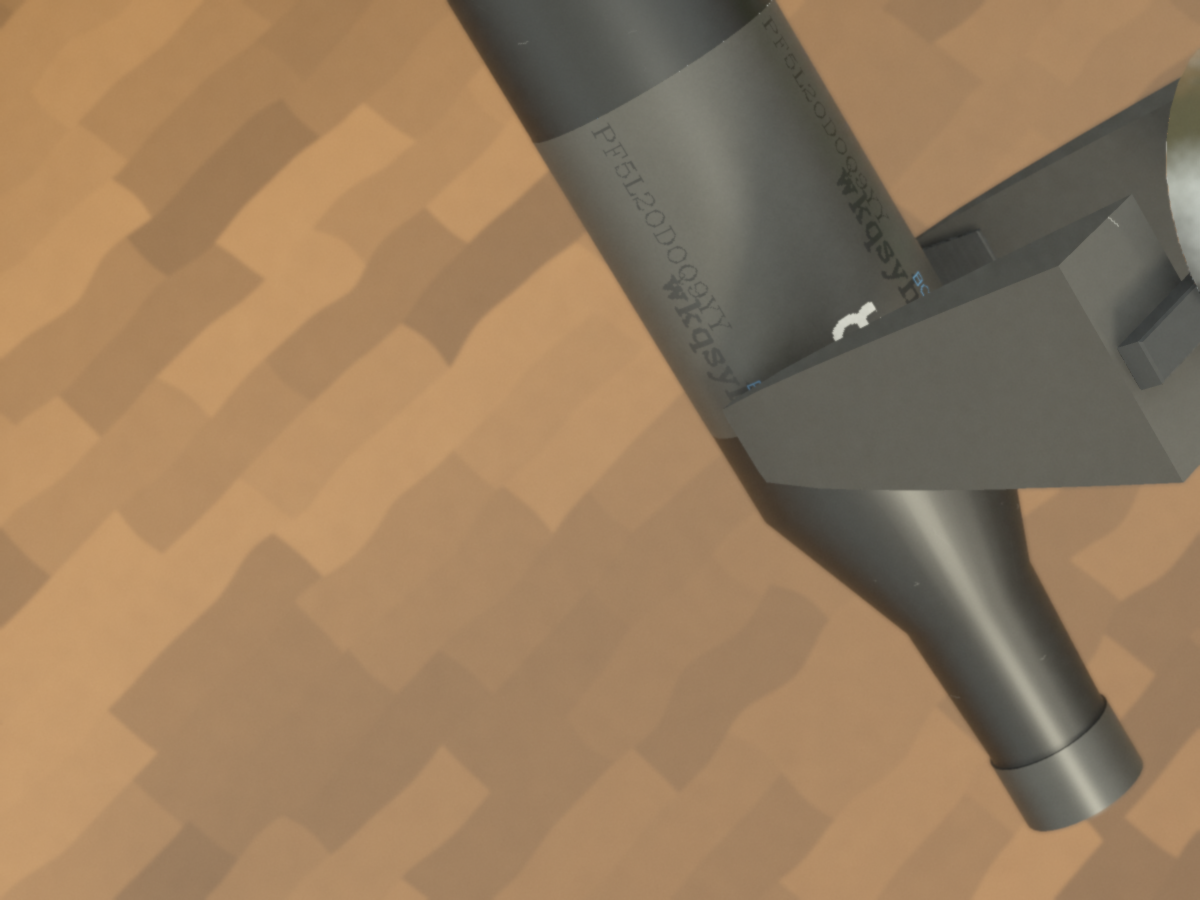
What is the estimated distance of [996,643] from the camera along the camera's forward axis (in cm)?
69.9

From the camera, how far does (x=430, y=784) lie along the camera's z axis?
1.81 metres

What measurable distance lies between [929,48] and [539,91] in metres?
1.34

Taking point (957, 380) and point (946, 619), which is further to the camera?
point (946, 619)

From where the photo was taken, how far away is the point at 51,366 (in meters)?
1.90

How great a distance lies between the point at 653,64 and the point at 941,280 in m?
0.09

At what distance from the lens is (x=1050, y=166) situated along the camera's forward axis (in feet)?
2.21

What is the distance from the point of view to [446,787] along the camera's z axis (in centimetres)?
181.5

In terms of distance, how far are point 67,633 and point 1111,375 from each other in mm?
1337

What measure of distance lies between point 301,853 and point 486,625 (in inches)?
6.64

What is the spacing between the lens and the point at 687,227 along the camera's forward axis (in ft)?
2.18

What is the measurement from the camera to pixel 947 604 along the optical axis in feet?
2.28

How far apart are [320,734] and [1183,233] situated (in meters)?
1.29

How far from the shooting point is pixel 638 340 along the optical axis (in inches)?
75.15

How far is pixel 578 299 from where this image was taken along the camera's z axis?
1.92m

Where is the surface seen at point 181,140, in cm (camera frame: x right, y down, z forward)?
(-25.5, -18.8, 195.1)

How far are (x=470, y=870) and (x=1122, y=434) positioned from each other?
1253mm

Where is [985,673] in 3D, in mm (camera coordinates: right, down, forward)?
(84, 49, 702)

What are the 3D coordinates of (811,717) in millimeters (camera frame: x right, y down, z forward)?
(121, 153, 1831)

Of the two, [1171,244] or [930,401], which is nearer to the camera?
[930,401]

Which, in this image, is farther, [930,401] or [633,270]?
[633,270]
